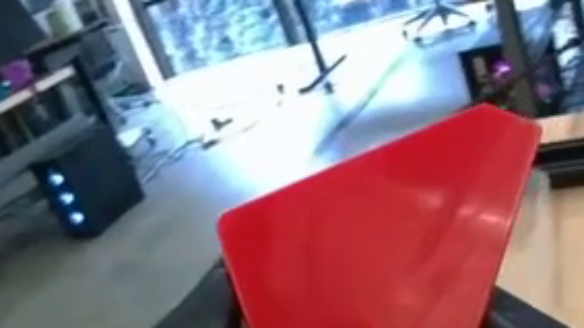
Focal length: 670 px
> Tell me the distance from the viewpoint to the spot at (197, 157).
roughly 436.8 cm
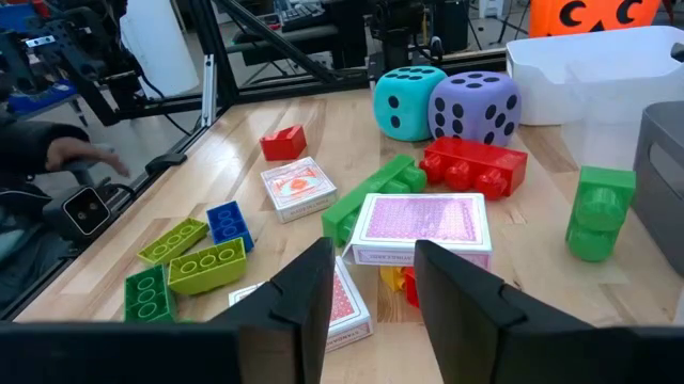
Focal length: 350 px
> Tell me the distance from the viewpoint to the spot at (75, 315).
roughly 28.7 cm
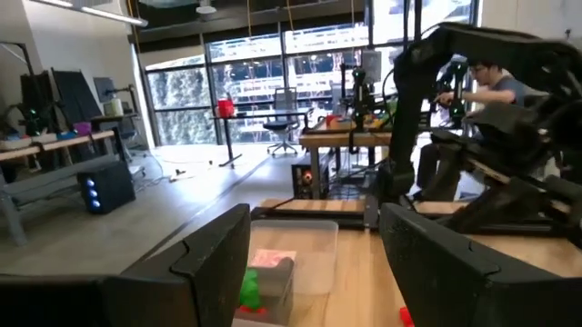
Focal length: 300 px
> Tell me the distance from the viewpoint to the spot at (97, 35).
roughly 465.7 cm
